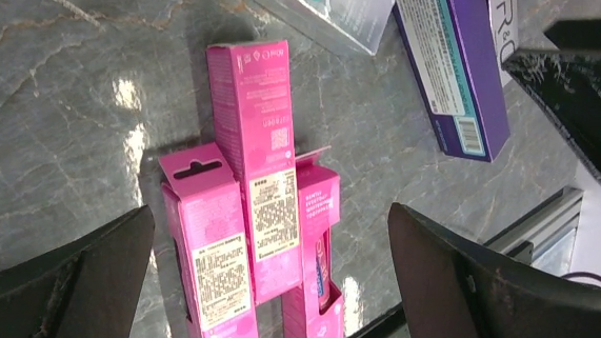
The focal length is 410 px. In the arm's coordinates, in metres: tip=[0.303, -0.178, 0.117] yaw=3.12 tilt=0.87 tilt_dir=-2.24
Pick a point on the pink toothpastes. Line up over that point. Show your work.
Pink toothpastes: pixel (253, 259)
Spot straight below the gripper: (172, 169)
Gap right in the picture ~ 0.044 m
Gap up in the picture ~ -0.060 m
Picture right, in the arm's axes = (cos(yaw), sin(yaw)) = (cos(3.12), sin(3.12)) = (-1.000, 0.022)
Picture up, in the arm's axes = (-sin(yaw), cos(yaw)) = (-0.022, -1.000)
Move = gap right * picture right + gap up * picture up = 0.044 * (-1.000, 0.022) + (-0.060) * (-0.022, -1.000) = (-0.043, 0.061) m
New position = tip + move = (0.303, -0.178) + (-0.043, 0.061) = (0.260, -0.117) m
Length of the move = sqrt((-0.043)**2 + 0.061**2) = 0.075 m
Already lined up (within 0.02 m)? 0.075 >= 0.02, so no
